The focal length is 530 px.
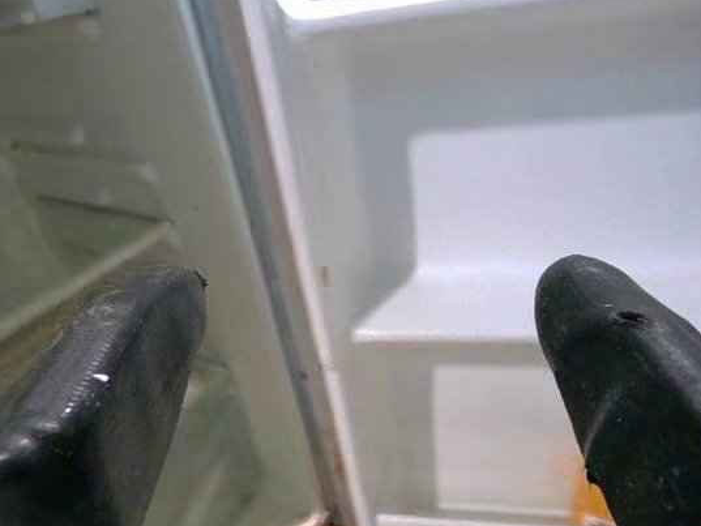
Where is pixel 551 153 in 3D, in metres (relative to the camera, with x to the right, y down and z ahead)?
(0.126, -0.069, 0.336)

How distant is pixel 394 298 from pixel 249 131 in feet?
0.51

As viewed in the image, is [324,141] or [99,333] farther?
[324,141]

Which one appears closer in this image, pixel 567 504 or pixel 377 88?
pixel 377 88

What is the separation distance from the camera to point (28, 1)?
0.34 metres

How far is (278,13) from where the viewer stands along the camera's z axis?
0.25 meters

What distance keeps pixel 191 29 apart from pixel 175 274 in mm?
313

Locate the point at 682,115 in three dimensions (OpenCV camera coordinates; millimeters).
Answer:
(189, -84, 307)

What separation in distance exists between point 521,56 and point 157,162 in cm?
29.4

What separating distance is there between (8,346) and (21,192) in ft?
0.86

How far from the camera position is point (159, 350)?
0.252 feet

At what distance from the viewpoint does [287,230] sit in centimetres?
31.1

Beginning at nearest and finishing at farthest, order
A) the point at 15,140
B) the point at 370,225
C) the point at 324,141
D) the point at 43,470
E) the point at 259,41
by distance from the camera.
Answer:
the point at 43,470 → the point at 259,41 → the point at 324,141 → the point at 370,225 → the point at 15,140

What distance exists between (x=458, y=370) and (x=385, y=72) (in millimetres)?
253

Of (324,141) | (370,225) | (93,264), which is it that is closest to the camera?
(324,141)

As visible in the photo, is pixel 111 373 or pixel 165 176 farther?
pixel 165 176

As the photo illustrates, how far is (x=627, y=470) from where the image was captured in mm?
72

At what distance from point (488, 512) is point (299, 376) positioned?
228 mm

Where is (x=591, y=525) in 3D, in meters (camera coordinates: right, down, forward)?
(0.211, 0.230, 0.467)

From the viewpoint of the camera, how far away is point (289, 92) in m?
0.27

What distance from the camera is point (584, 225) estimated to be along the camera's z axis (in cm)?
35.7

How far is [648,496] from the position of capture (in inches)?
2.69

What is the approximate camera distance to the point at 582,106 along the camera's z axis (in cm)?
31.4
